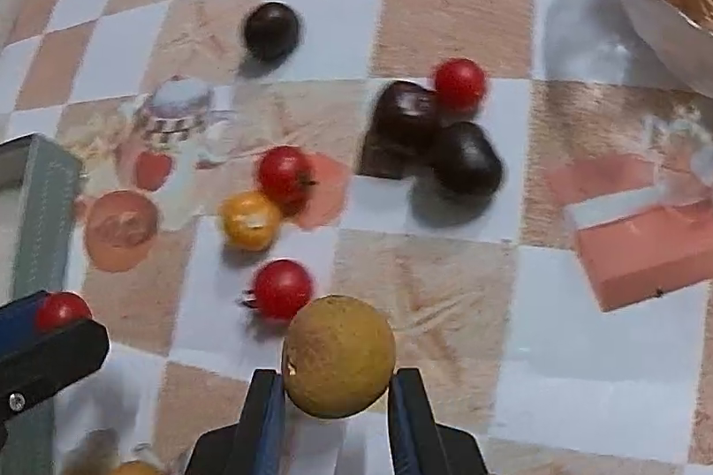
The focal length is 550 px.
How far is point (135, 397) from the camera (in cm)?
21.8
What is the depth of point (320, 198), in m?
0.205
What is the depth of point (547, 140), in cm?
17.5
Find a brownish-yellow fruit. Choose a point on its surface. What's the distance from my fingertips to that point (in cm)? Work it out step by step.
Where the fingertips would meet: at (338, 403), depth ≈ 12.9 cm
Brownish-yellow fruit: at (340, 369), depth ≈ 11.2 cm
Ahead = object depth - fingertip depth = 11.2 - 12.9 = -1.7 cm
Right of the fingertips ≈ 0.0 cm
Down from the fingertips ≈ -1.2 cm
Distance = sqrt(ahead^2 + right^2 + down^2) = sqrt((-1.7)^2 + 0.0^2 + (-1.2)^2) = 2.1 cm
